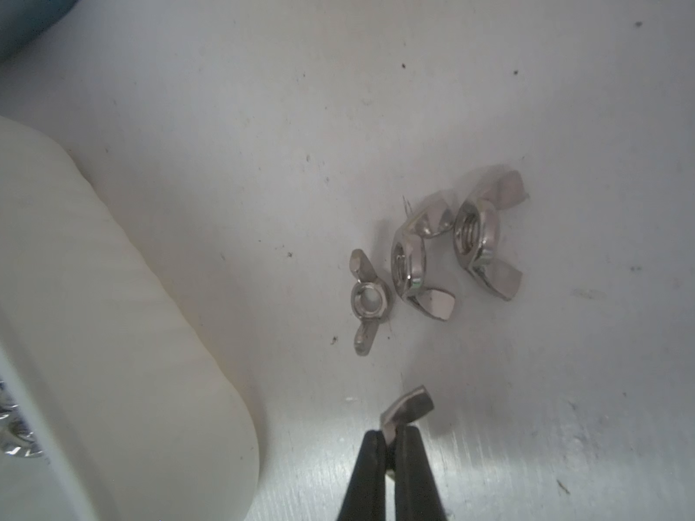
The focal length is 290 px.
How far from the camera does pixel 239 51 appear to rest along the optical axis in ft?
0.423

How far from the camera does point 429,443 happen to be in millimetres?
103

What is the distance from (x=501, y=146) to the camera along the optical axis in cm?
9.8

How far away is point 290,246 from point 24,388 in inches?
3.13

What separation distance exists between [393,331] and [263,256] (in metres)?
0.061

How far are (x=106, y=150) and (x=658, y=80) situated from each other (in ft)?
0.731

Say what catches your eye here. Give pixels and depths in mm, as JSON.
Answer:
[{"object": "wing nut", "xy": [408, 408], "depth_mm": 101}, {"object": "storage box", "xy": [114, 337], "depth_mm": 98}]

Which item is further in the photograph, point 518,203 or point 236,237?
point 236,237

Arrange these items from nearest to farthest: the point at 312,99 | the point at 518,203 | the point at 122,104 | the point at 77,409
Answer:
the point at 77,409 → the point at 518,203 → the point at 312,99 → the point at 122,104

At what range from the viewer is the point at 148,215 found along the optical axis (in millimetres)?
143

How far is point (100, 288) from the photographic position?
0.350 feet

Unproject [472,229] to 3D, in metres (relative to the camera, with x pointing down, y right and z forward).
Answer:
(-0.009, 0.041, 0.093)

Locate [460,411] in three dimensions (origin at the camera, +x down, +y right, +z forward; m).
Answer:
(0.050, 0.040, 0.100)

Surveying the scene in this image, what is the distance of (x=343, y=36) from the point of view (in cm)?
11.4

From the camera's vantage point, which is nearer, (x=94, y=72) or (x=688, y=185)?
(x=688, y=185)

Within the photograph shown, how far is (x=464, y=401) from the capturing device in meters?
0.100

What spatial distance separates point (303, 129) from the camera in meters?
0.120

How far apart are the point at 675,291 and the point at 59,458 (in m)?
0.168
